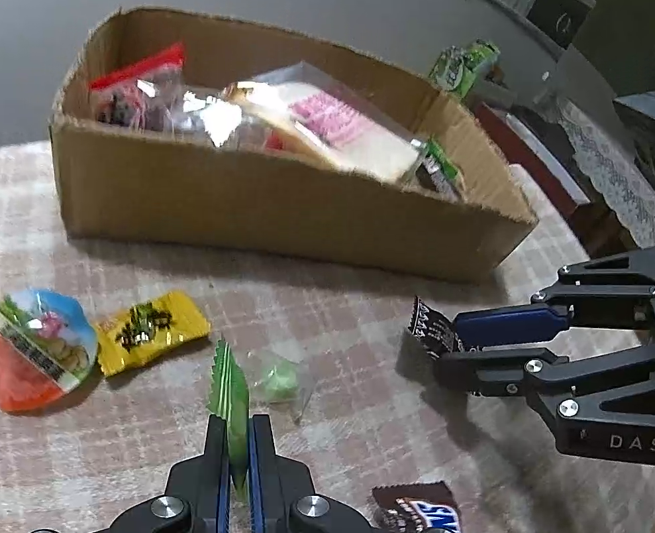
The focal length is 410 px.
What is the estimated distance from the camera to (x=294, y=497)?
7.9 centimetres

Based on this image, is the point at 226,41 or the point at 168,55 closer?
the point at 168,55

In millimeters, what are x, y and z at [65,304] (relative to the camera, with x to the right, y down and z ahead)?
(-92, 12, 122)

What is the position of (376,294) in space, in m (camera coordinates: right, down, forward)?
(0.026, 0.014, 0.216)

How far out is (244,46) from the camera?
261mm

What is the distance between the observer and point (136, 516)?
62mm

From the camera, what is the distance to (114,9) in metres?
0.454

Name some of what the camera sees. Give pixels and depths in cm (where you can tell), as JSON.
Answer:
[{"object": "box", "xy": [280, 206], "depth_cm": 17.0}, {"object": "green packet", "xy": [230, 388]}]

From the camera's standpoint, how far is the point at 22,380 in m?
0.105

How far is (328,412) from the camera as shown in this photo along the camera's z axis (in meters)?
0.161

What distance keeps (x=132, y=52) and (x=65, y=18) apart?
1.195 ft

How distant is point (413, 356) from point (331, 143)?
0.389 ft

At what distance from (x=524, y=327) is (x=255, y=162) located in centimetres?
13.9

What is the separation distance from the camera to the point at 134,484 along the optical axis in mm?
111

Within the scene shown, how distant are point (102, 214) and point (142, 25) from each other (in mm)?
165

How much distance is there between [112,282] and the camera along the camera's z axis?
156 mm

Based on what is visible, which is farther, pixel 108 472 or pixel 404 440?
pixel 404 440

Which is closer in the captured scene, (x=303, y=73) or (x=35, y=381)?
(x=35, y=381)
